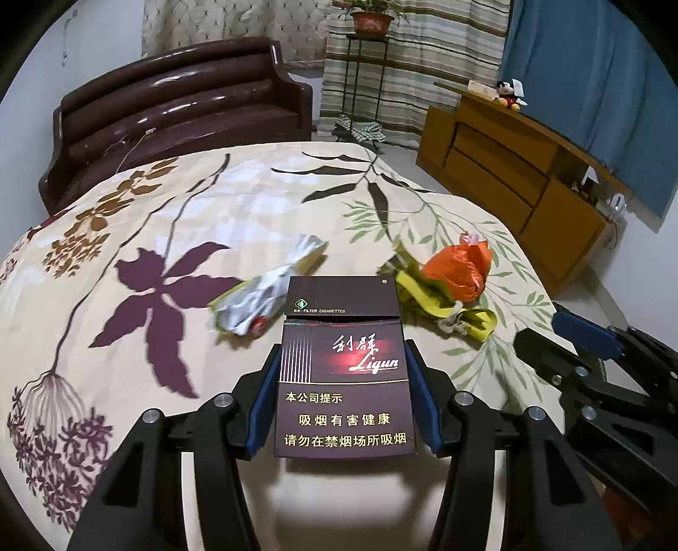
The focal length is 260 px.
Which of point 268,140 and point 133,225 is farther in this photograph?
point 268,140

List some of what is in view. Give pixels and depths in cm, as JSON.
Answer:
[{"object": "flowered bedspread", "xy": [178, 262], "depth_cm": 17.1}, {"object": "dark glossy cigarette pack", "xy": [343, 373], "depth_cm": 10.2}, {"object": "crumpled silver wrapper", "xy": [270, 292], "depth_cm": 14.3}, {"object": "crinkled orange bag", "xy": [459, 267], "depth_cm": 15.3}, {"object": "limp yellow strip", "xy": [436, 307], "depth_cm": 15.3}]

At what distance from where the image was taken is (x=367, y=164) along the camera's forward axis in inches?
13.68

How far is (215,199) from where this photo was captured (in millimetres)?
225

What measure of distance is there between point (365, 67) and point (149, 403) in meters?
2.185

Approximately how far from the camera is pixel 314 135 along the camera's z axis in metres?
2.003

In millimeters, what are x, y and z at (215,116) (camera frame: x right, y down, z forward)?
(-877, -1156, 1347)

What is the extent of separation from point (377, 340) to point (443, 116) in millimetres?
1736

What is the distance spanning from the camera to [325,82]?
67.66 inches

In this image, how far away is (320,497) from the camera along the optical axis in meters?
0.090

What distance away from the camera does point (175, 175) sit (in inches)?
11.68

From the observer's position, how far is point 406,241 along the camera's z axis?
21.1cm

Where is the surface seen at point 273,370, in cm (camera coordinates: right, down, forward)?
(-2.8, 3.4, 9.7)

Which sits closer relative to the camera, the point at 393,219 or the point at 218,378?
the point at 218,378

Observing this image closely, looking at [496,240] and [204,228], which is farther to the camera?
[496,240]

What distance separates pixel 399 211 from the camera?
0.240 metres

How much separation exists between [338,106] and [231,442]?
231.7cm

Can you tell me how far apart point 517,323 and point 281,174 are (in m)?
0.297
